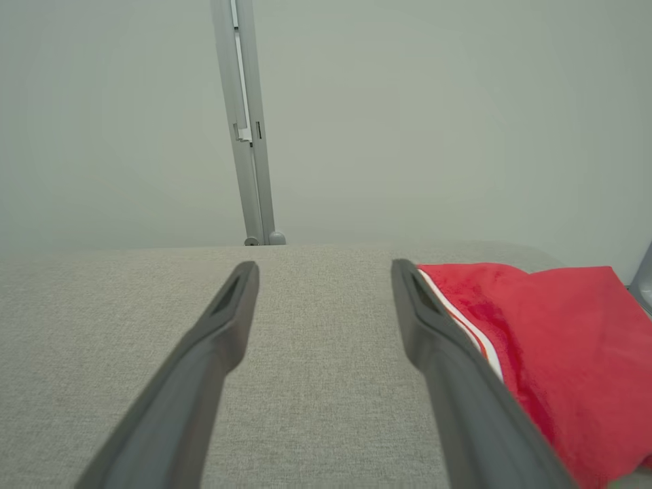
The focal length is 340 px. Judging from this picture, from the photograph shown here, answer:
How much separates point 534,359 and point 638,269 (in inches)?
35.06

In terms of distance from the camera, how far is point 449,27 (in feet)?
2.03

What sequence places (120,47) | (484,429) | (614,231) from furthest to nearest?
(614,231), (120,47), (484,429)

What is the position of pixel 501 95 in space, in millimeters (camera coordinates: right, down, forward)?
(348, -297, 671)

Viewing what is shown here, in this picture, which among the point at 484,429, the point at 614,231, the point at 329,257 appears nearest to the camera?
the point at 484,429

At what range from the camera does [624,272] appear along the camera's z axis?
84.9 cm

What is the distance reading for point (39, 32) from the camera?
608 mm

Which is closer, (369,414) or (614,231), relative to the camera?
(369,414)

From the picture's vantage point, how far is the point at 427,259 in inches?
18.10

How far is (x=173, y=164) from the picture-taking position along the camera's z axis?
28.76 inches

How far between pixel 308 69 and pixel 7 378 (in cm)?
64.9

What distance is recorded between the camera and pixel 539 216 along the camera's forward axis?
31.03 inches

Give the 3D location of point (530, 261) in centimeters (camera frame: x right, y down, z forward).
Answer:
(28.1, 2.4, 46.9)

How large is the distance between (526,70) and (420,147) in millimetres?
237

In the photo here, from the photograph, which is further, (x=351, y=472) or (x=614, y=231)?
(x=614, y=231)

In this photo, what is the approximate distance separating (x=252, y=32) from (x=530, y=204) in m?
0.70

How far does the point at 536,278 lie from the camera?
11.95 inches

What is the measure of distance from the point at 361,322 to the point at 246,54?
575 millimetres

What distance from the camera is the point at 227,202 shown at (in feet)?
2.54

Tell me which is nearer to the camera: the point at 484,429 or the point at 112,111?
the point at 484,429

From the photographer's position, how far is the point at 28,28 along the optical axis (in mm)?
603

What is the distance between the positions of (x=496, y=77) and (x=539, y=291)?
54.3 cm

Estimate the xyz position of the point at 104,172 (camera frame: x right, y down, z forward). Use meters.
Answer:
(-0.506, -0.165, 0.736)
